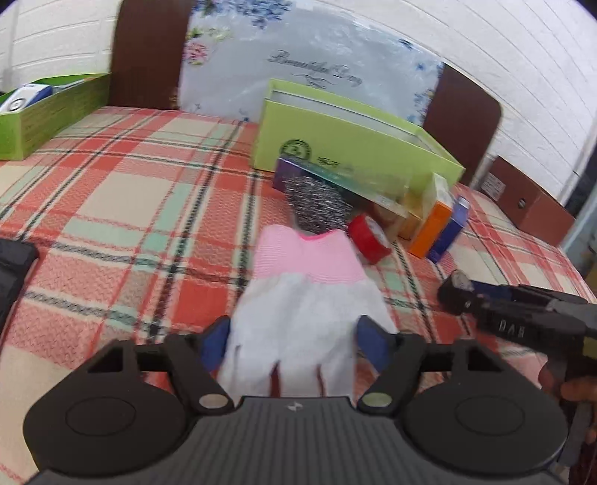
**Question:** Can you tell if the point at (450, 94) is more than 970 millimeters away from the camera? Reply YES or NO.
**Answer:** NO.

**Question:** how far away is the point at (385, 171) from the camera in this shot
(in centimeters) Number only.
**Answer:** 32.5

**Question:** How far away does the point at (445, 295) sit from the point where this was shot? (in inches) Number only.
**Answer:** 8.3

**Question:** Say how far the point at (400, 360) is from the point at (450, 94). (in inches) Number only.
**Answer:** 23.5

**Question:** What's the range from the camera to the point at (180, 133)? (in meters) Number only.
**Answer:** 0.354

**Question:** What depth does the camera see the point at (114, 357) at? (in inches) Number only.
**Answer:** 3.0

